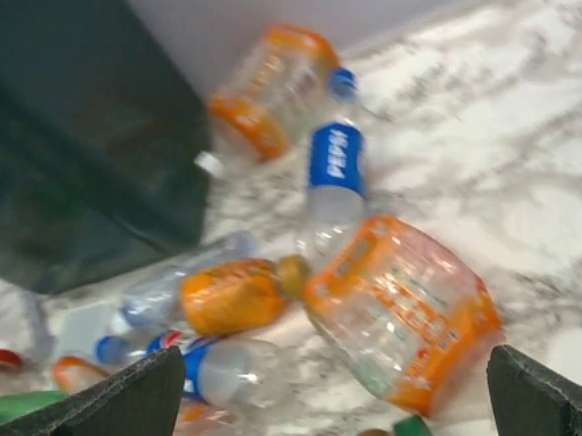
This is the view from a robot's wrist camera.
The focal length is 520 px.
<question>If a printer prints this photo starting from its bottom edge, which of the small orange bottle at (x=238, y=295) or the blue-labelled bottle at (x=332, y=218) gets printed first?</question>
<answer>The small orange bottle</answer>
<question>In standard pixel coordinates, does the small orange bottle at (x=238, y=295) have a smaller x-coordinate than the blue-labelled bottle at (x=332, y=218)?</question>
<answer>Yes</answer>
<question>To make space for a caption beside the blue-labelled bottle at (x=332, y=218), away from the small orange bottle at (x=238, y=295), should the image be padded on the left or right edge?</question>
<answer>Right</answer>
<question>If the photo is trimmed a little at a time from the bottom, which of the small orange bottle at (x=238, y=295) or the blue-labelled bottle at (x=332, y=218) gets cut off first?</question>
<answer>The small orange bottle</answer>
